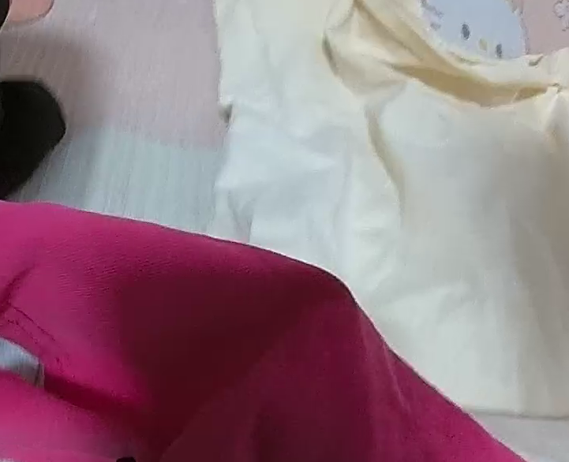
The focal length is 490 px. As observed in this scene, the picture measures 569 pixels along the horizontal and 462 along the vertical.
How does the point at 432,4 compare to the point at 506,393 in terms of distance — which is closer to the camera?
the point at 506,393

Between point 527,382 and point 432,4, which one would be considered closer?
point 527,382

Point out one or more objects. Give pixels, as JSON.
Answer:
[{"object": "bright pink garment", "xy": [237, 374]}, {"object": "cream garment", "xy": [474, 217]}]

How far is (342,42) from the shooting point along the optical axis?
382 mm

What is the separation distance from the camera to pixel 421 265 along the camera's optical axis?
28.0cm

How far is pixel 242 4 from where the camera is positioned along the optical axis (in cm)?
38.0

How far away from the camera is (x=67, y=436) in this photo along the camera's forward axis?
10.7 cm

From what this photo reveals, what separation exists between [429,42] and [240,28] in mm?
153

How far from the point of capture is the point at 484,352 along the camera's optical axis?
0.252 metres

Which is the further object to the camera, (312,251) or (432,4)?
(432,4)

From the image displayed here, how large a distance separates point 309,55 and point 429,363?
0.258m

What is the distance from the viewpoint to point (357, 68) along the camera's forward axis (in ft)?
1.267

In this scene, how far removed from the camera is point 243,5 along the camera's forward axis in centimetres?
38.0

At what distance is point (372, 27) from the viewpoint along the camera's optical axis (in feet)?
1.237

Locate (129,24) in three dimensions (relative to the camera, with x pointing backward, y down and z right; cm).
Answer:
(-37.1, -18.1, -12.0)

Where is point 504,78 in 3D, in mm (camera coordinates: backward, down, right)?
(-434, -160, 222)

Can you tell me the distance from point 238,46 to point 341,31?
8.6 centimetres

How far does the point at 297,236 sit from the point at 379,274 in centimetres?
5.0
